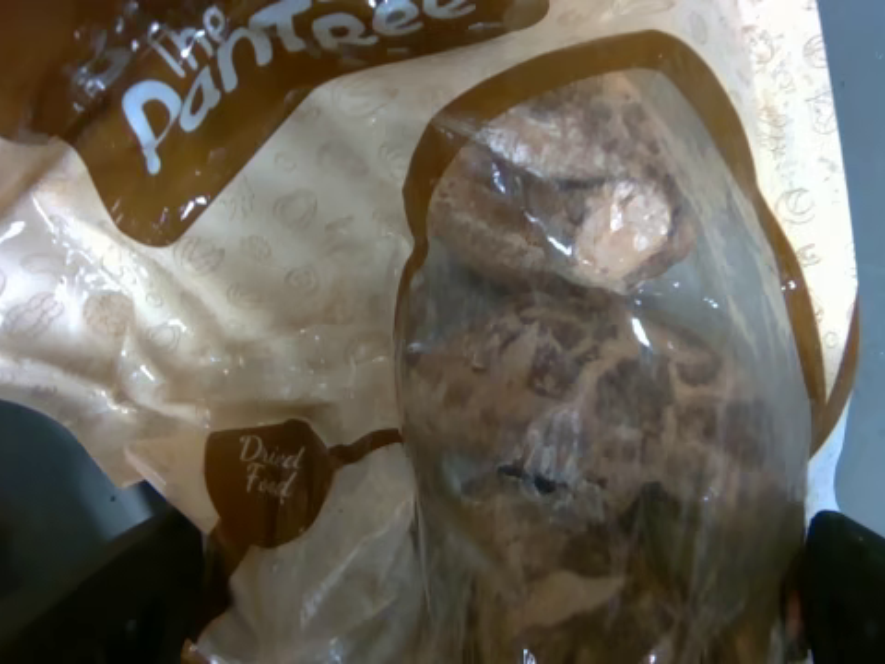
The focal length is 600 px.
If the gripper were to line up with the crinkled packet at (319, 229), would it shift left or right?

Left.

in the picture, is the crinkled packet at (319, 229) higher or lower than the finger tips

Higher.

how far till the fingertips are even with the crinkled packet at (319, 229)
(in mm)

10 mm.

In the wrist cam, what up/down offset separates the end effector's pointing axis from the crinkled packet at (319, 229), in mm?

49 mm up.

